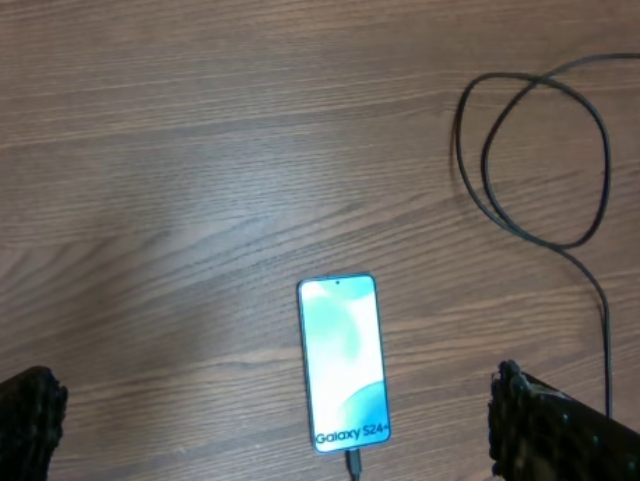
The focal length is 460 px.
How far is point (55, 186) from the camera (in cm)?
38.9
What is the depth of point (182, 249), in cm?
40.7
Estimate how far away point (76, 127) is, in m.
0.397
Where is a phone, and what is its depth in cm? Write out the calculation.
Pixel: (337, 298)
Edge pixels: (336, 277), (352, 447)
Size in pixels = sqrt((352 - 336)^2 + (447 - 277)^2) = 171 px
Physical size: about 15.6 cm
Distance = focal length * physical size / size in pixels = 460 * 15.6 / 171 = 42.0 cm
